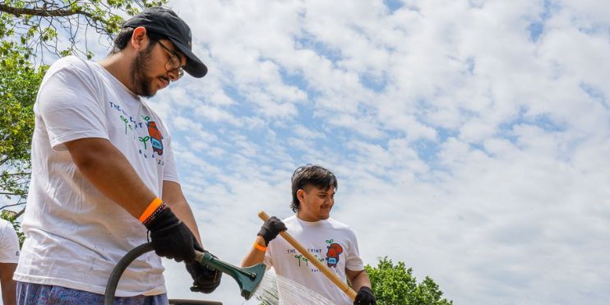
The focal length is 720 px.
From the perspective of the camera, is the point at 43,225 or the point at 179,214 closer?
the point at 43,225

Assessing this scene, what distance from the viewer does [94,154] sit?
2067mm

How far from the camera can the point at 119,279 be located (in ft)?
6.92

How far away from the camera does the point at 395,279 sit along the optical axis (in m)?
48.7

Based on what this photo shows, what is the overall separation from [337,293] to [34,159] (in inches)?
128

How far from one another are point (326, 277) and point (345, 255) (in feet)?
1.00

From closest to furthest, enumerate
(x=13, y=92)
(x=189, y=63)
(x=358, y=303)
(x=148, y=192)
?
(x=148, y=192) < (x=189, y=63) < (x=358, y=303) < (x=13, y=92)

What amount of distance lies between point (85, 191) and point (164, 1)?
33.8ft

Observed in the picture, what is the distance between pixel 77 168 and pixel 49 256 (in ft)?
0.90

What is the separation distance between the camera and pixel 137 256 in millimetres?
2145

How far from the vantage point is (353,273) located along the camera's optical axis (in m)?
5.53

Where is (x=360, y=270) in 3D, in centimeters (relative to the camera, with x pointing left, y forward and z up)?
(-42, 556, -90)

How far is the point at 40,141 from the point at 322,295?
3234 mm

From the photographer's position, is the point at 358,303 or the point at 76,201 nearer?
the point at 76,201

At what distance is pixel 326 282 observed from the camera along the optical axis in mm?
5254

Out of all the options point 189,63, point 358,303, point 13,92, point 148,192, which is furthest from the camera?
point 13,92

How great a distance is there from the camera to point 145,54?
247cm

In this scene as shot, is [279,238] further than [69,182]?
Yes

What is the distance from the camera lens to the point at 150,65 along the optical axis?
8.11ft

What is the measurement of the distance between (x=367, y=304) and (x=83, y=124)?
3364 mm

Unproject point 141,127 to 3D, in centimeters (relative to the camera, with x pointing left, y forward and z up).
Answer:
(56, 246, 9)

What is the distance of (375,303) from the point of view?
5.19 metres

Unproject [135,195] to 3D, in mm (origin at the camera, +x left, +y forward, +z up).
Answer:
(490, 2069, -123)
